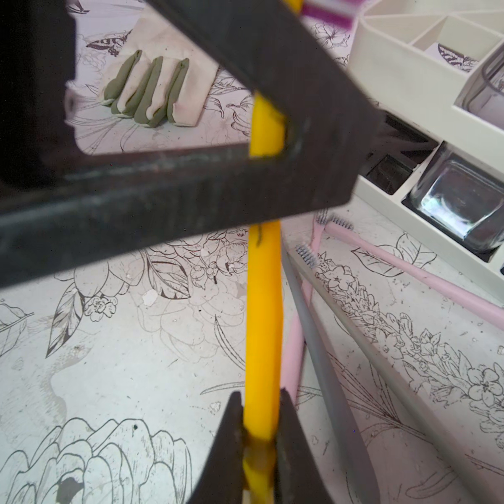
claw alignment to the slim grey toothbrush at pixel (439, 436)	11 cm to the right, 8 cm down.
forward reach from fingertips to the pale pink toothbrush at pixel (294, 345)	8 cm.
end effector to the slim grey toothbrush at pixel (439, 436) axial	4 cm.
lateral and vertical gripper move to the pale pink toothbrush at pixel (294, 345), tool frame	2 cm to the right, 5 cm down.
